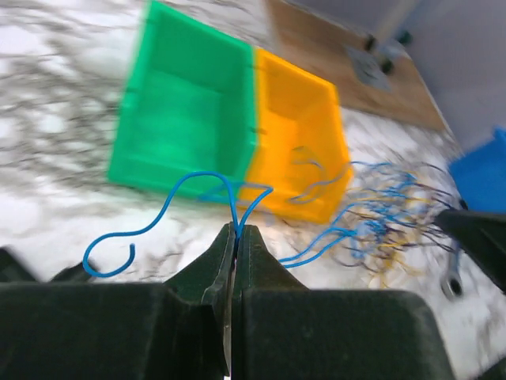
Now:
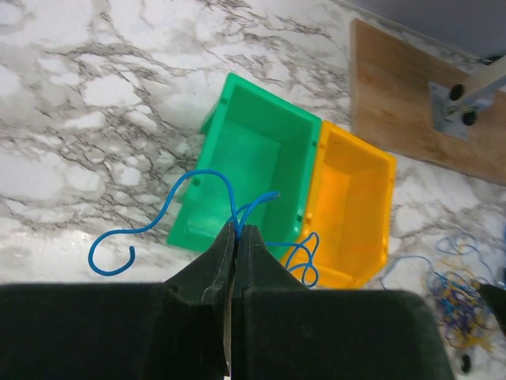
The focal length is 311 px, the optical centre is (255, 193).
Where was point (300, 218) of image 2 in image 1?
[254, 129]
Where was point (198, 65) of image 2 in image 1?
[117, 24]
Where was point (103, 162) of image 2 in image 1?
[15, 109]
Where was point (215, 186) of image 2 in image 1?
[156, 131]
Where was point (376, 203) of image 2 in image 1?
[327, 126]
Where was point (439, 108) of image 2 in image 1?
[360, 65]
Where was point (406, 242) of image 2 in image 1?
[366, 180]
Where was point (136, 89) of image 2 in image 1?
[48, 41]
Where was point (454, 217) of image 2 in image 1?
[401, 157]
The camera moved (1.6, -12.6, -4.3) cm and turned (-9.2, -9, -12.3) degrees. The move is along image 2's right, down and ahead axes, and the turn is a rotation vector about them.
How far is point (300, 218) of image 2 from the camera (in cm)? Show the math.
Match in image 1: (254, 129)
Lens distortion: small
With the camera's turn undone = (254, 129) rotated by (9.2, 9, 12.3) degrees = (324, 80)
Parallax in y = 80 − 218 = -138 px
Pixels from centre = 80 − 193 = -113 px
Depth = (focal length × move down − pixels from centre × move ahead) / parallax = (311 × (-12.6) − (-113) × (-4.3)) / (-138) = (-3918.6 − 485.9) / (-138) = -4404.5 / (-138) = 31.9 cm
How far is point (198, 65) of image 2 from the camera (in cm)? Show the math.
Match in image 1: (117, 24)
Lens distortion: small
With the camera's turn undone = (117, 24) rotated by (9.2, 9, 12.3) degrees = (206, -60)
Parallax in y = -60 − 65 = -125 px
Pixels from centre = -60 − 193 = -253 px
Depth = (focal length × move down − pixels from centre × move ahead) / parallax = (311 × (-12.6) − (-253) × (-4.3)) / (-125) = (-3918.6 − 1087.9) / (-125) = -5006.5 / (-125) = 40.1 cm
